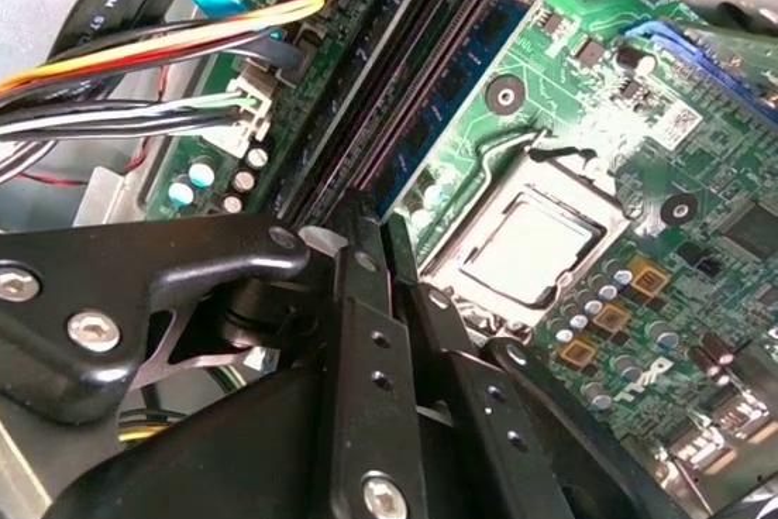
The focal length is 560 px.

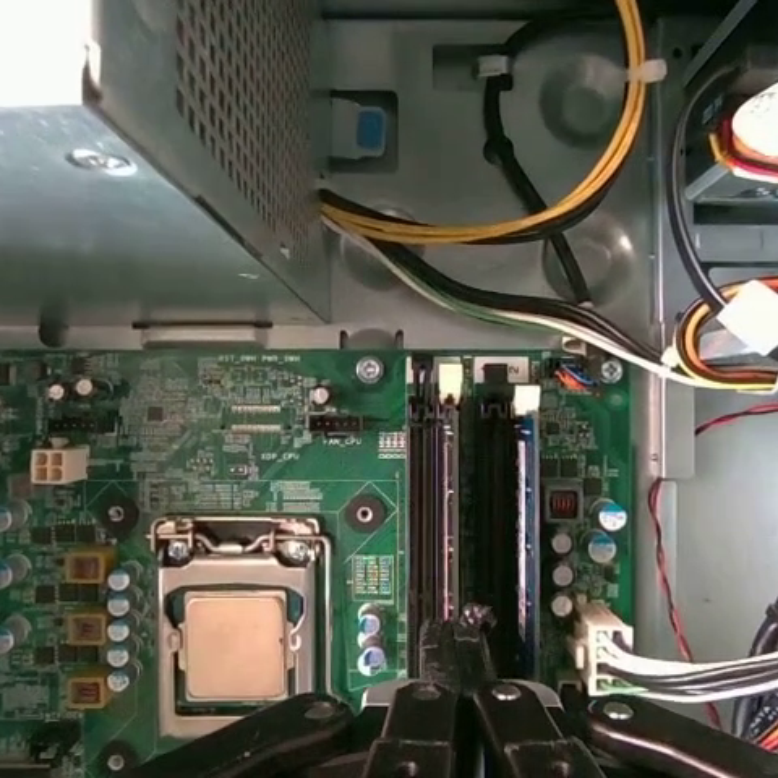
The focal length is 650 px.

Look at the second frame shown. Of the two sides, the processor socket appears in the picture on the left.
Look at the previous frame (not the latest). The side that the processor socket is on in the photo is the right.
